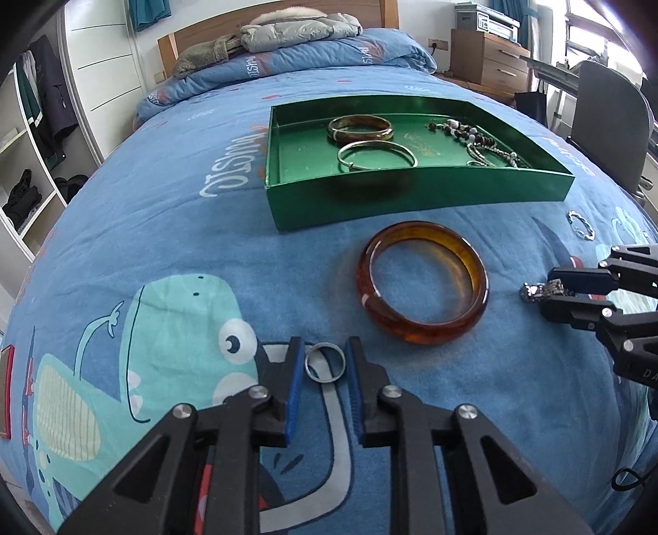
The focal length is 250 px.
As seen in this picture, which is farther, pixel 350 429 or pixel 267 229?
pixel 267 229

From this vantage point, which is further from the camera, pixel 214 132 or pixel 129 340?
pixel 214 132

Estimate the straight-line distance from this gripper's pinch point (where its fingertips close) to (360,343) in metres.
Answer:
0.025

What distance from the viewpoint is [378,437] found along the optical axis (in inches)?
2.61

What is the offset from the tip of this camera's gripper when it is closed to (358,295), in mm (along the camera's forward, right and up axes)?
(5, 18, 25)

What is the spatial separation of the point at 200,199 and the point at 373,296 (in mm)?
177

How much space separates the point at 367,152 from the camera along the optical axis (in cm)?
22.0

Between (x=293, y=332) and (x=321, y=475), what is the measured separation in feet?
0.239

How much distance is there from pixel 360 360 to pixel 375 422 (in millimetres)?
32

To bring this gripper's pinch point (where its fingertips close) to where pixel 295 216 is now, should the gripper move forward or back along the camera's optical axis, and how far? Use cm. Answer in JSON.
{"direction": "forward", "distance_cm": 2.6}

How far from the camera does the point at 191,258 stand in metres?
0.161

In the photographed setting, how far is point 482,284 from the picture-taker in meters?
0.119

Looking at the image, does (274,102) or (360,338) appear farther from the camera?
(274,102)

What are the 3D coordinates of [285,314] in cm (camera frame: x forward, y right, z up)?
(13.2, -2.1, -2.0)

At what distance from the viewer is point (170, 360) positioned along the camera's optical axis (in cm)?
12.0

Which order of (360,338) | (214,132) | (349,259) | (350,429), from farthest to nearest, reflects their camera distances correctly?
(214,132), (349,259), (360,338), (350,429)

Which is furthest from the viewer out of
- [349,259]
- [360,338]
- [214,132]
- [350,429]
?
[214,132]

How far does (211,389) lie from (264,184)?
0.162 m

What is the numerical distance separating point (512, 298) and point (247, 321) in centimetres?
15.5

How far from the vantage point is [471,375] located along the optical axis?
0.103m

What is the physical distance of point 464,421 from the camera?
60 mm

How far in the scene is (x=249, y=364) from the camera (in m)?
0.118

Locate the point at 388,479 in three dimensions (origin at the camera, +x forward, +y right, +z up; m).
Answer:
(0.082, 0.027, -0.089)

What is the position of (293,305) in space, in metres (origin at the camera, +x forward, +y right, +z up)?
(0.135, -0.017, -0.015)

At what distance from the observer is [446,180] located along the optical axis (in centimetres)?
14.9

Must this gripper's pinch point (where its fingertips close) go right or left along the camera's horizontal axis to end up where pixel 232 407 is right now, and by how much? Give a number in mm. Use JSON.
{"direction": "left", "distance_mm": 29}
